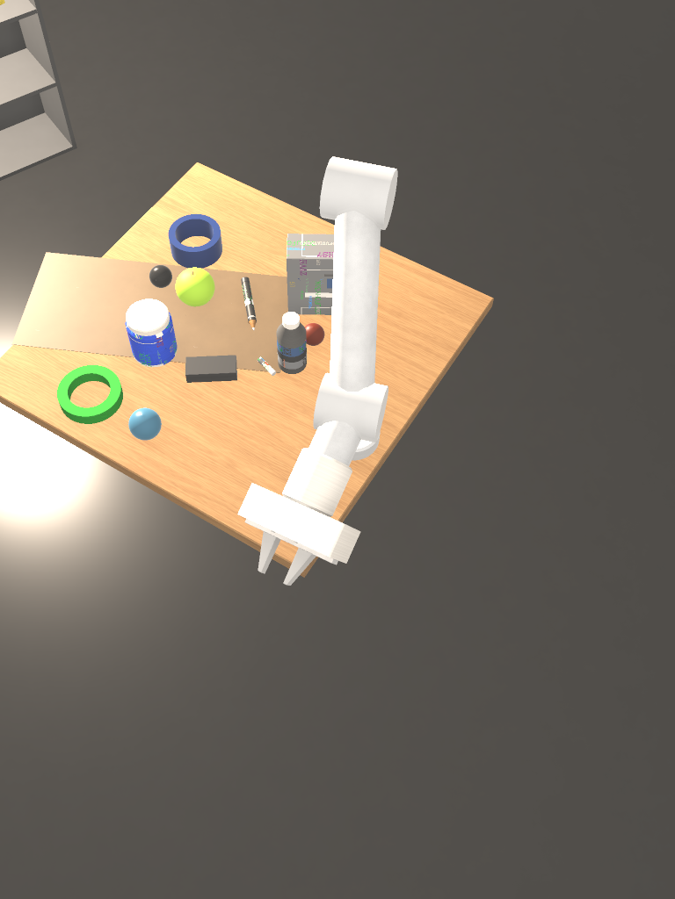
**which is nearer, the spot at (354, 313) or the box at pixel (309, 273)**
the spot at (354, 313)

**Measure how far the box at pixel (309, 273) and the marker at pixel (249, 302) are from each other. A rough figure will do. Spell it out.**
sixteen centimetres

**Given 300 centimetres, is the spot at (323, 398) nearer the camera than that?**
yep

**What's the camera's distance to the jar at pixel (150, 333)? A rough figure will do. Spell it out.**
one hundred seventy-four centimetres

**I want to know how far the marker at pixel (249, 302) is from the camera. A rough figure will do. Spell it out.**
one hundred eighty-nine centimetres

